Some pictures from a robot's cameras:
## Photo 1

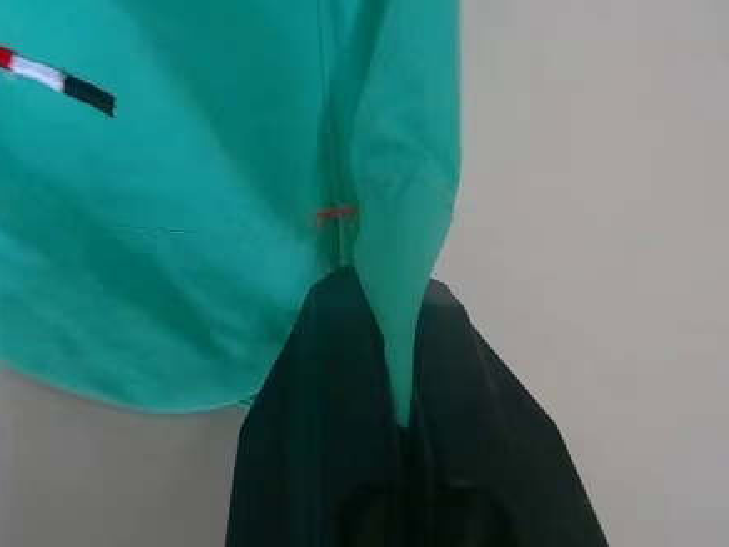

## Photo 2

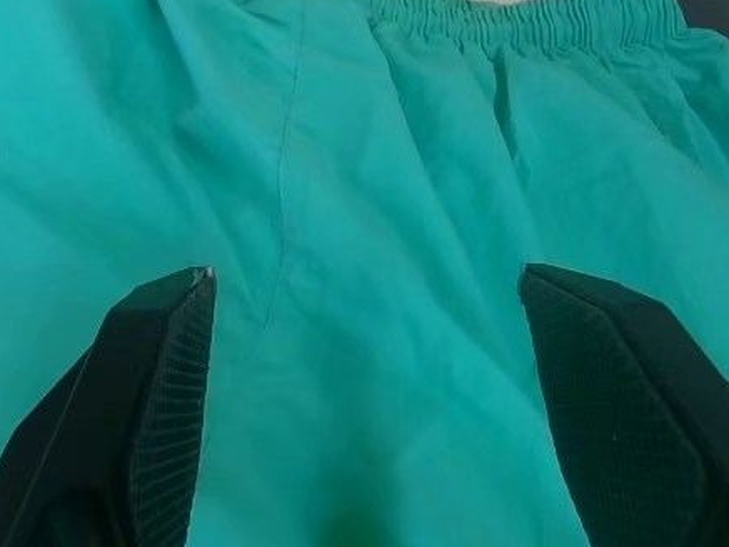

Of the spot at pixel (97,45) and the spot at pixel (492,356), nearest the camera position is the spot at pixel (492,356).
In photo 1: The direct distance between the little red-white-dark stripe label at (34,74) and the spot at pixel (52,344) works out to 0.049 metres.
